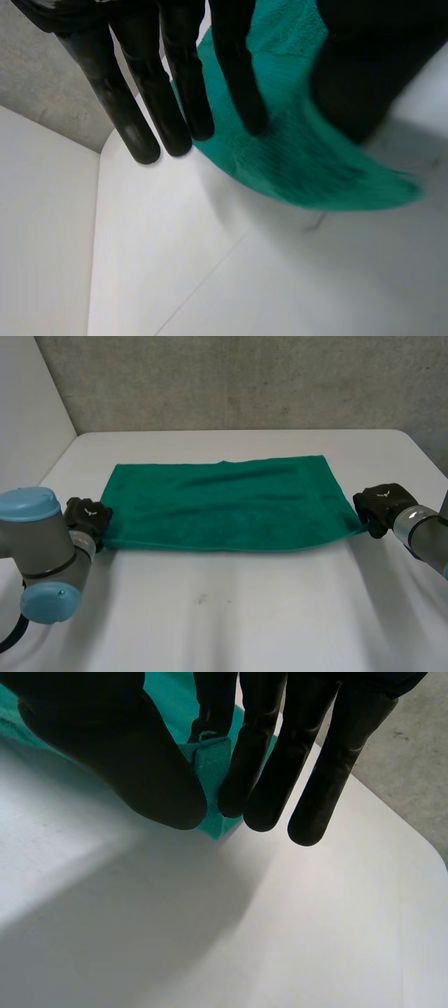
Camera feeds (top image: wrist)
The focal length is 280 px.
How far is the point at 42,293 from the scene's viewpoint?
0.317m

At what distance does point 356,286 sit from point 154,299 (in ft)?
0.560

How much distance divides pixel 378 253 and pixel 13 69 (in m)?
0.676

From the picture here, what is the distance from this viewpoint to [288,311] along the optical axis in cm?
13.5

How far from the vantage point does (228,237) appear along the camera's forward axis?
0.191m

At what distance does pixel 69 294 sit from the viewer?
1.095 ft

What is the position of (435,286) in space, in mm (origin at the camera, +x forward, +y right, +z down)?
(99, 76, 42)

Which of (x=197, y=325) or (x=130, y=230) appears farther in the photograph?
(x=130, y=230)

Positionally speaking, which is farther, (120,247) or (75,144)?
(75,144)

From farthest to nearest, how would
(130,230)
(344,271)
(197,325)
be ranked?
(130,230)
(197,325)
(344,271)

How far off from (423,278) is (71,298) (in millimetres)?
367

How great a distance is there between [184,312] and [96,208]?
35.5cm

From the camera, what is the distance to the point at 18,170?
441 mm

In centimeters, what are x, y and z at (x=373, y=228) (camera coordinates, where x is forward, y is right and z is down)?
(12.2, 6.7, 2.6)

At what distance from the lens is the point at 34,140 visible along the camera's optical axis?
0.528 m

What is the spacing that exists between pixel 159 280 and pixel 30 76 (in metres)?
0.537

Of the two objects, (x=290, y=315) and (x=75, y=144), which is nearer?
(x=290, y=315)

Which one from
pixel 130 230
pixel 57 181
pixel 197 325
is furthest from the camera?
pixel 57 181

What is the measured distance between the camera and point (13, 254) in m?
0.331

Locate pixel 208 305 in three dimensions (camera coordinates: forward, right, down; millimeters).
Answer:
(179, -11, 88)

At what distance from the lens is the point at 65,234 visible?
1.322ft

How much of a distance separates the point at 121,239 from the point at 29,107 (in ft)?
1.396

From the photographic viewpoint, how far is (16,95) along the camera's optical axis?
55.5 centimetres
